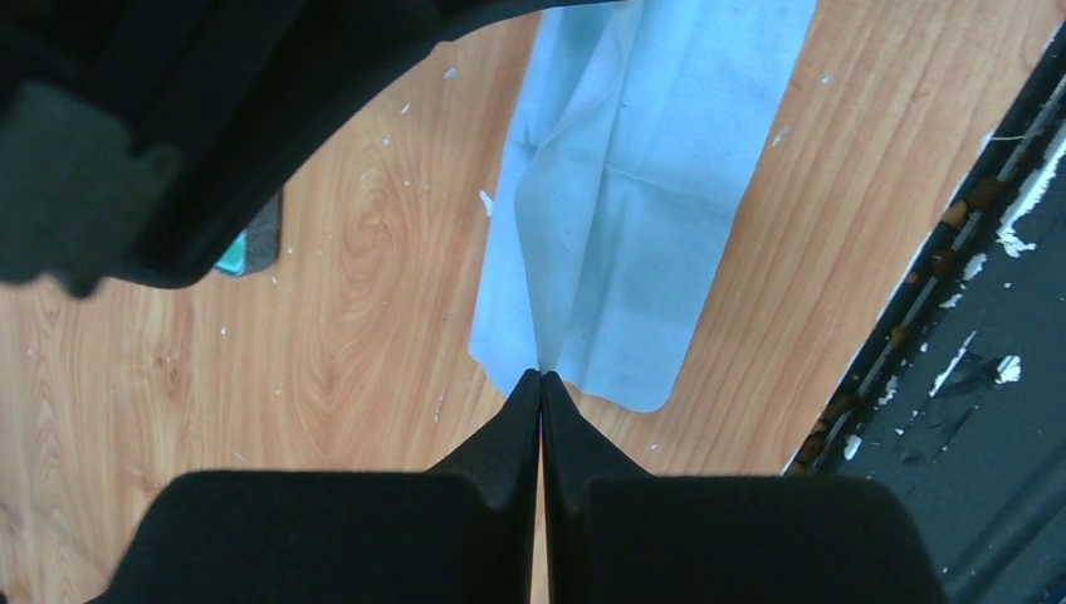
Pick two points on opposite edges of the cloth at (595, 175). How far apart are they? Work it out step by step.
Physical size: about 7.3 cm
Edge pixels: (505, 146), (731, 219)
Size in pixels = sqrt((731 - 505)^2 + (219 - 146)^2) = 237 px
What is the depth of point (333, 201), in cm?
20.9
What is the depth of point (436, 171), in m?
0.187
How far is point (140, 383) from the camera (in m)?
0.294
